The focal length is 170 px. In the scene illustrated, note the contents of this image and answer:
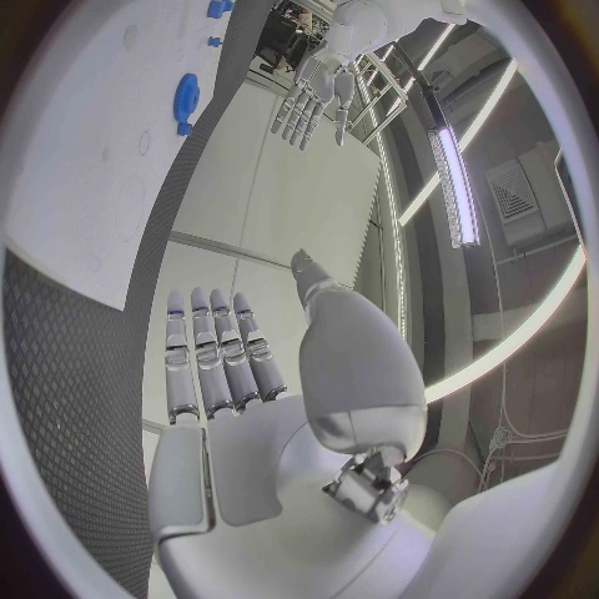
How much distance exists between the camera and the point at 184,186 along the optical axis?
0.307 m

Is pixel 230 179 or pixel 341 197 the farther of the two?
pixel 341 197

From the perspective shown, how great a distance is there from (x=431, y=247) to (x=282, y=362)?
2267mm

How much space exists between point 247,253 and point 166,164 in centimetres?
74.8

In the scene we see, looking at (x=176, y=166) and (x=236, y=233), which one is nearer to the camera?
(x=176, y=166)

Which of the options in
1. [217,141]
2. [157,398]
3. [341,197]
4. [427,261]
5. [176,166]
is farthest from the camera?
[427,261]

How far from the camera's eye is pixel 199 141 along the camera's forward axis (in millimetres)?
289

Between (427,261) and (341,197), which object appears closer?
(341,197)

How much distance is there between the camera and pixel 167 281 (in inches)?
29.15

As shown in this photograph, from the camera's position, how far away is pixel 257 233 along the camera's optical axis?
3.138 feet

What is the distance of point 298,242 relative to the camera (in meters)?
1.057

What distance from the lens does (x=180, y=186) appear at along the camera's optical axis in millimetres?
284

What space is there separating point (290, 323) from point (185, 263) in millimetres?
663

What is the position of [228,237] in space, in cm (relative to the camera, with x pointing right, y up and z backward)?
(-36.8, 27.8, -89.8)

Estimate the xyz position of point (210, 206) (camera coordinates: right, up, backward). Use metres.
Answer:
(-0.475, 0.421, -0.840)

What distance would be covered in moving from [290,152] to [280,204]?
30.5 centimetres

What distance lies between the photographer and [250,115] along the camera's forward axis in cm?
82.2

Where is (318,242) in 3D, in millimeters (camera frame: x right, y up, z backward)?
(172, 303, -1110)

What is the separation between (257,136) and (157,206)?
962 mm

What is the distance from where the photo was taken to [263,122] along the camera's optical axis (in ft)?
2.829

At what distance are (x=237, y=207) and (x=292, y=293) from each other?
1.738 feet

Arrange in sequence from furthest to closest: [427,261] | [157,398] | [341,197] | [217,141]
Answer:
[427,261] → [341,197] → [217,141] → [157,398]

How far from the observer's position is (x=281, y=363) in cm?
98.2
